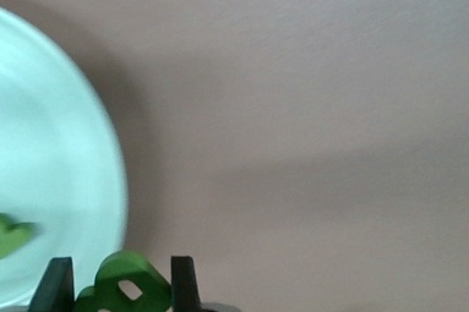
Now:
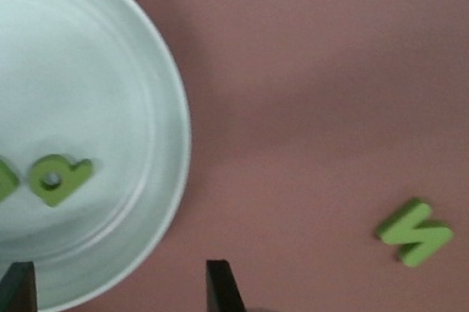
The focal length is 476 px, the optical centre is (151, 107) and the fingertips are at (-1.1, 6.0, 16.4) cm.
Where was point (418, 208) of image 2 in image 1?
out of view
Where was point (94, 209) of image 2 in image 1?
[30, 273]
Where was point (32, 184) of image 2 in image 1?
out of view
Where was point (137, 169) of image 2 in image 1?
[76, 240]
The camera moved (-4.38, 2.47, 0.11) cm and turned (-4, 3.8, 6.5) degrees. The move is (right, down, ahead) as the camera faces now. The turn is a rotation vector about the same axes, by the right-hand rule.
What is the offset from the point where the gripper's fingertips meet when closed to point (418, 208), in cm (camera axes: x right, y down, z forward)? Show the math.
Same point in image 1: out of view, so can't triangulate
Depth ≈ 26.2 cm
Right of the camera = (x - centre x) * depth / focal length = (418 - 151) * 26.2 / 476 = 14.7 cm
Down from the camera = (y - centre y) * depth / focal length = (208 - 107) * 26.2 / 476 = 5.6 cm
From the fingertips = (right, down, depth) - fingertips = (14.7, 5.6, 26.2) - (-1.1, 6.0, 16.4) = (15.8, -0.4, 9.8) cm
Would the fingertips close on that exact spot? no
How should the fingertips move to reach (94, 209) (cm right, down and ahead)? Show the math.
Same point in image 1: (30, 273)
Lens distortion: small
With the camera's turn undone = (30, 273) rotated by (4, -3.8, -6.5) degrees = (17, 253)
Shift in x = 17 - 94 = -77 px
Pixels from centre = 17 - 151 = -134 px
Depth = (focal length * move right - pixels from centre * move ahead) / shift = (476 * (-4.38) - (-134) * 0.11) / (-77) = (-2084.88 - (-14.74)) / (-77) = -2070.14 / (-77) = 26.9 cm
Right of the camera = (x - centre x) * depth / focal length = (94 - 151) * 26.9 / 476 = -3.2 cm
Down from the camera = (y - centre y) * depth / focal length = (209 - 107) * 26.9 / 476 = 5.8 cm
From the fingertips = (right, down, depth) - fingertips = (-3.2, 5.8, 26.9) - (-1.1, 6.0, 16.4) = (-2.1, -0.2, 10.5) cm
Would the fingertips close on that exact spot? no
